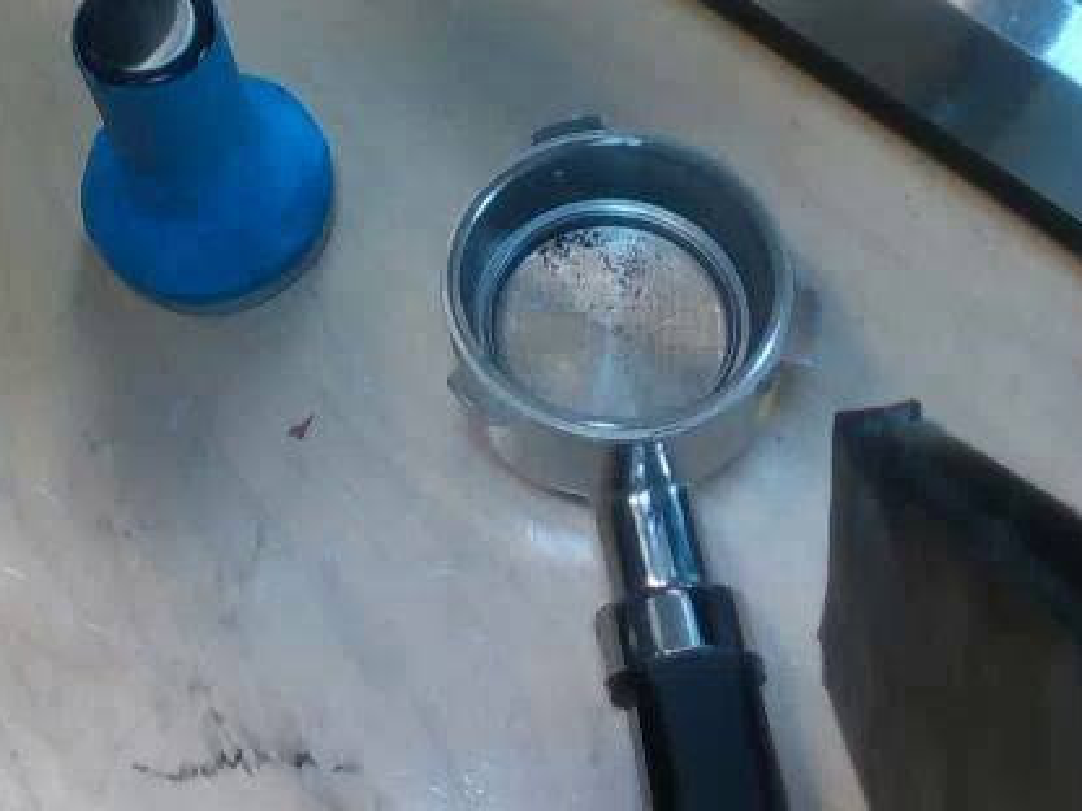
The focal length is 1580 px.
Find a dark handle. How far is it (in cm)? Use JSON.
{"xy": [706, 739], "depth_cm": 24.9}
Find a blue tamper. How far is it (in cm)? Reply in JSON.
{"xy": [209, 167], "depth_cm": 29.0}
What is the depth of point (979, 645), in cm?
8.8
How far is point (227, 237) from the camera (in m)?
0.303
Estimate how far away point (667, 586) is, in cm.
26.2
